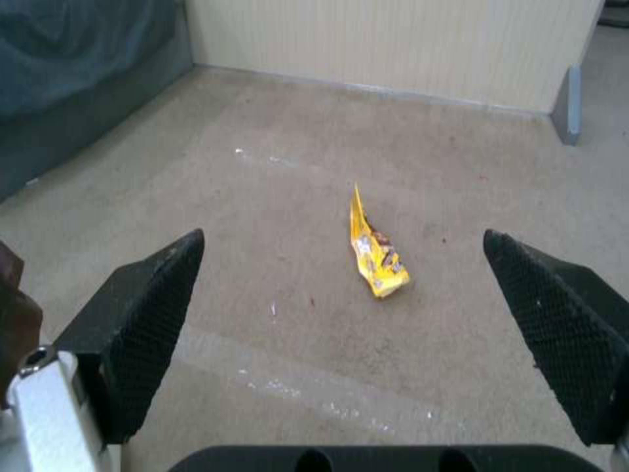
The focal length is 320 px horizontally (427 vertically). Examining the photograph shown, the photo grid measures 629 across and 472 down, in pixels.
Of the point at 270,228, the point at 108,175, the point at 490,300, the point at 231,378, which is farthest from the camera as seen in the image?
the point at 108,175

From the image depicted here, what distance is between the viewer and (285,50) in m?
1.138

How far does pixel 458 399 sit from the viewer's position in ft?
1.466

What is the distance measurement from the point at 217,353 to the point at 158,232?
0.932ft

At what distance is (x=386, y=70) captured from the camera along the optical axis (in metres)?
1.069

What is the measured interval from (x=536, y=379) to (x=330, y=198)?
0.451m

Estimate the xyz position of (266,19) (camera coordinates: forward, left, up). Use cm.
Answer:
(110.4, 16.8, 56.2)

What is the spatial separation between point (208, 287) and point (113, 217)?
0.293 m

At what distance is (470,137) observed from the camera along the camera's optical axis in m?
0.907

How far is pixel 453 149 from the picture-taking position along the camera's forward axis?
866 millimetres

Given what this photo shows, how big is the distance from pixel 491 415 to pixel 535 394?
0.077m

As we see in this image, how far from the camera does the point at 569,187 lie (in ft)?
2.497

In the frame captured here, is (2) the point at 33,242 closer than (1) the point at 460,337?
No

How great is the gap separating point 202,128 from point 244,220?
1.245 ft

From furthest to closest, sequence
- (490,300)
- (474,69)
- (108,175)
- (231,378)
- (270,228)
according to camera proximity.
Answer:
(474,69)
(108,175)
(270,228)
(490,300)
(231,378)

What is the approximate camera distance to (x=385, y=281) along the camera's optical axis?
0.552m

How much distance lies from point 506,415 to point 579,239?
0.393 metres

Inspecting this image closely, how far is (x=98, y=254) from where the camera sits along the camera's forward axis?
62.4cm

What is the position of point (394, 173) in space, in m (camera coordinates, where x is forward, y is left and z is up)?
(0.797, -0.195, 0.117)

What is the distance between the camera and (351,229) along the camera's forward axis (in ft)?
2.077

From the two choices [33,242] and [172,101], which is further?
[172,101]

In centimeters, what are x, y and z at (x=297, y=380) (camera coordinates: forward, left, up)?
(46.3, 2.7, -15.6)
